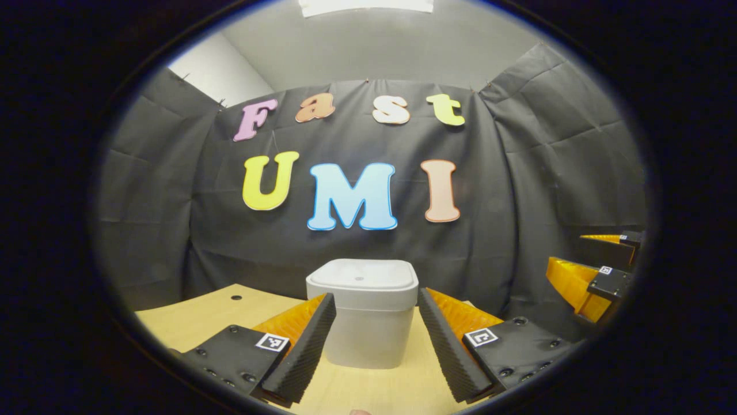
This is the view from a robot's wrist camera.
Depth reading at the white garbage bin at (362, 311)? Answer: 293 millimeters
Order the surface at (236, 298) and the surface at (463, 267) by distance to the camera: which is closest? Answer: the surface at (236, 298)
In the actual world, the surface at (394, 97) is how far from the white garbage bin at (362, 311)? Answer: 1184 millimeters
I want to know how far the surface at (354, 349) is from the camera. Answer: 300 millimeters
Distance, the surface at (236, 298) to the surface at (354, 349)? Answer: 656 millimeters
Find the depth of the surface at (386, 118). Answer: 892 millimeters
